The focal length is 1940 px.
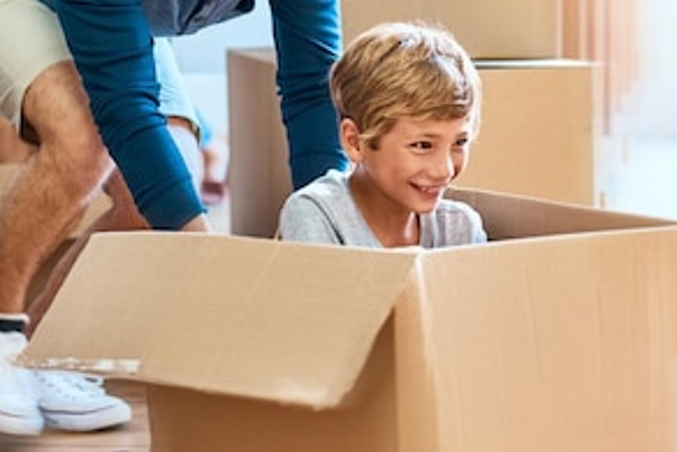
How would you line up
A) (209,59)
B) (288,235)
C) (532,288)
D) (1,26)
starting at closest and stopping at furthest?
(532,288), (288,235), (1,26), (209,59)

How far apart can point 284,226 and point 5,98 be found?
1.79 ft

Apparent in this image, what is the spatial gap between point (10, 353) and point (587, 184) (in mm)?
852

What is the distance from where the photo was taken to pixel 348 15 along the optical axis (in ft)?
9.34

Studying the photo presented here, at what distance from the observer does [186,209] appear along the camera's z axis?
84.7 inches

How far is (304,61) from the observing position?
2.36 m

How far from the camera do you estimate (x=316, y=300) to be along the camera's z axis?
1.71 metres

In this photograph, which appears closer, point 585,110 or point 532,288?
point 532,288

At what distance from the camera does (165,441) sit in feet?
6.72

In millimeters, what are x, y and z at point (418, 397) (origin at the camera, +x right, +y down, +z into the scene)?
(69, 148, 1679)

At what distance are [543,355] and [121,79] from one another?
2.18 feet

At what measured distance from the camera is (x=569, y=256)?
5.80ft

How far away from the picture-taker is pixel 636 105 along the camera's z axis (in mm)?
6216

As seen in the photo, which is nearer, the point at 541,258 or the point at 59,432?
the point at 541,258

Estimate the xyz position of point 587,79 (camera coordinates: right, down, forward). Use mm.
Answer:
(354, -207, 2742)

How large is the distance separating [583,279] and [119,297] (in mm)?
446

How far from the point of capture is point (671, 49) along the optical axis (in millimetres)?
6912

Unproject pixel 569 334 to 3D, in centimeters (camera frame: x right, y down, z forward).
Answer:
(21, 10, 177)

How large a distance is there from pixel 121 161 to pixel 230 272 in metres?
0.43

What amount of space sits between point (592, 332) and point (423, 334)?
196mm

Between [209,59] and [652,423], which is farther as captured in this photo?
[209,59]

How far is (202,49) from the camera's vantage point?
6149mm

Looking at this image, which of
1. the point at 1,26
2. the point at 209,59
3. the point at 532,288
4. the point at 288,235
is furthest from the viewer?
the point at 209,59
